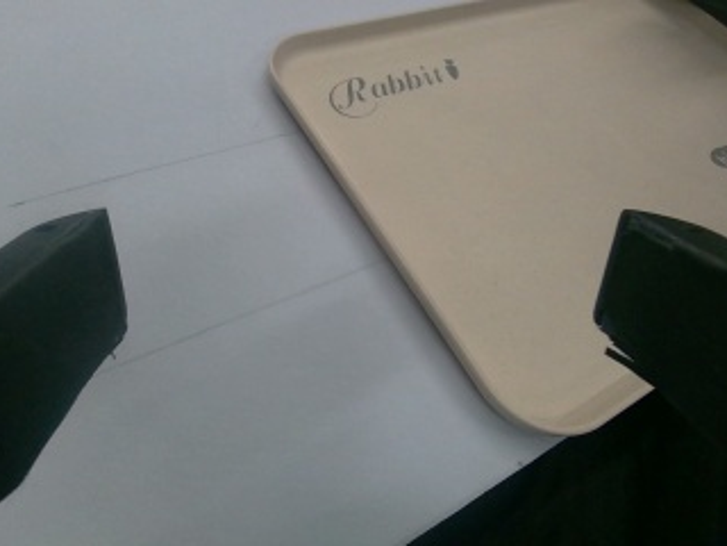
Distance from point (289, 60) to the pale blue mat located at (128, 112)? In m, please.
~0.102 metres

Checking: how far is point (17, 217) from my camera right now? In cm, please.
~20.6 centimetres

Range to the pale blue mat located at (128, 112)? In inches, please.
~9.9 inches

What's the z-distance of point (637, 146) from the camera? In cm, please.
~32.4 centimetres

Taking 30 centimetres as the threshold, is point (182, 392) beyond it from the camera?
No

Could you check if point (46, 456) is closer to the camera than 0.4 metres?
Yes

